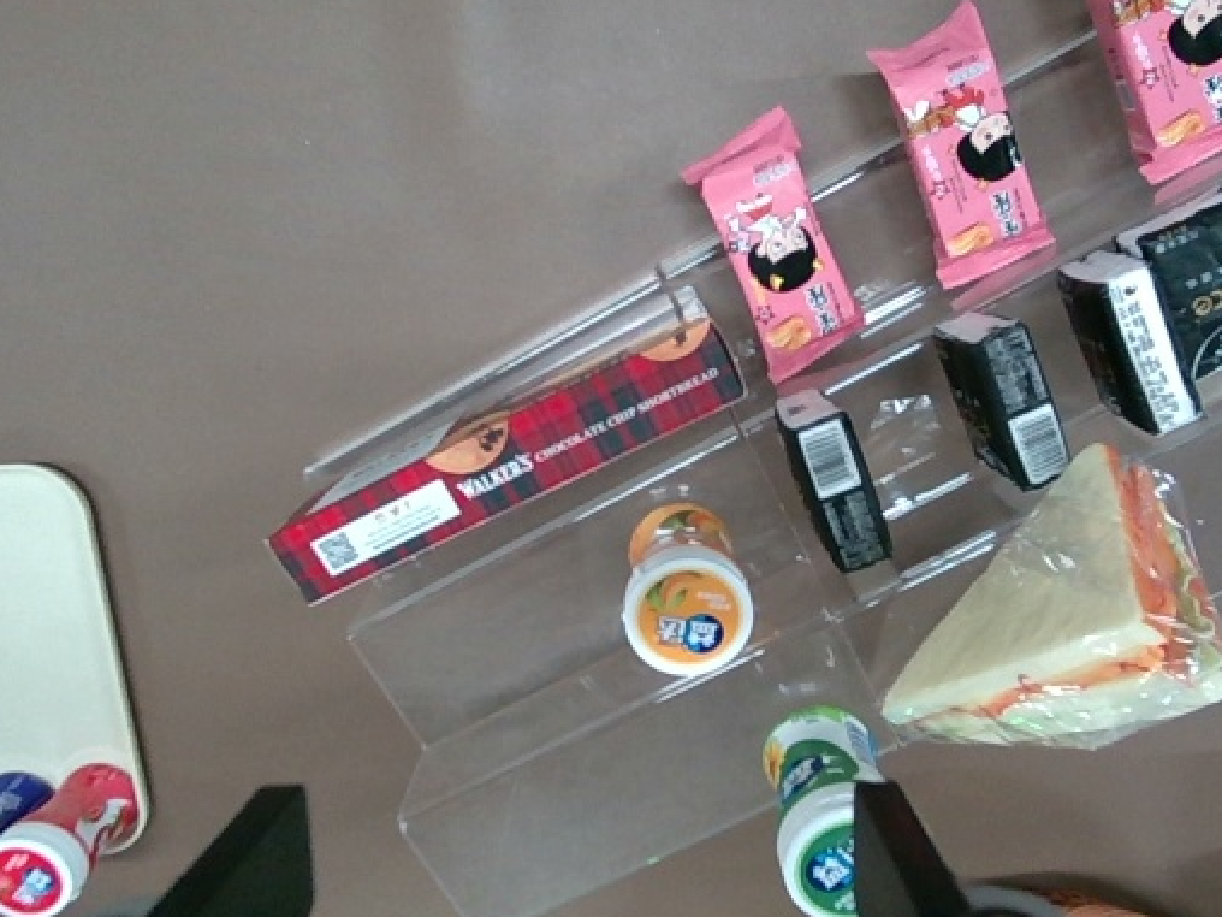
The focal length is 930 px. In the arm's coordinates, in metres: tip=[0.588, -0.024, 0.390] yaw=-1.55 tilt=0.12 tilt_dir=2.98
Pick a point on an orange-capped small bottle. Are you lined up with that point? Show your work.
Orange-capped small bottle: at (686, 598)
Going straight down, the gripper lands at: (642, 437)
Error right in the picture ≈ 0.019 m
Error up in the picture ≈ -0.057 m
Picture right, in the arm's axes = (cos(yaw), sin(yaw)) = (cos(-1.55), sin(-1.55)) = (0.021, -1.000)
Picture up, in the arm's axes = (-sin(yaw), cos(yaw)) = (1.000, 0.021)
Move = error right · picture right + error up · picture up = 0.019 · (0.021, -1.000) + (-0.057) · (1.000, 0.021) = (-0.057, -0.020) m
New position = tip + move = (0.588, -0.024) + (-0.057, -0.020) = (0.531, -0.044) m
Length of the move = √((-0.057)² + (-0.020)²) = 0.060 m
Lined up (within 0.02 m)? 0.060 ≥ 0.02, so no
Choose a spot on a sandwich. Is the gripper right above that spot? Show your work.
Sandwich: at (1069, 619)
Going straight down, the gripper lands at: (642, 437)
Error right in the picture ≈ 0.155 m
Error up in the picture ≈ -0.046 m
Picture right, in the arm's axes = (cos(yaw), sin(yaw)) = (cos(-1.55), sin(-1.55)) = (0.021, -1.000)
Picture up, in the arm's axes = (-sin(yaw), cos(yaw)) = (1.000, 0.021)
Move = error right · picture right + error up · picture up = 0.155 · (0.021, -1.000) + (-0.046) · (1.000, 0.021) = (-0.043, -0.156) m
New position = tip + move = (0.588, -0.024) + (-0.043, -0.156) = (0.545, -0.180) m
Length of the move = √((-0.043)² + (-0.156)²) = 0.162 m
Lined up (within 0.02 m)? 0.162 ≥ 0.02, so no
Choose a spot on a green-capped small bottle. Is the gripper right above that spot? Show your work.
Green-capped small bottle: at (823, 845)
Going straight down, the gripper lands at: (642, 437)
Error right in the picture ≈ 0.069 m
Error up in the picture ≈ -0.135 m
Picture right, in the arm's axes = (cos(yaw), sin(yaw)) = (cos(-1.55), sin(-1.55)) = (0.021, -1.000)
Picture up, in the arm's axes = (-sin(yaw), cos(yaw)) = (1.000, 0.021)
Move = error right · picture right + error up · picture up = 0.069 · (0.021, -1.000) + (-0.135) · (1.000, 0.021) = (-0.134, -0.072) m
New position = tip + move = (0.588, -0.024) + (-0.134, -0.072) = (0.454, -0.096) m
Length of the move = √((-0.134)² + (-0.072)²) = 0.152 m
Lined up (within 0.02 m)? 0.152 ≥ 0.02, so no
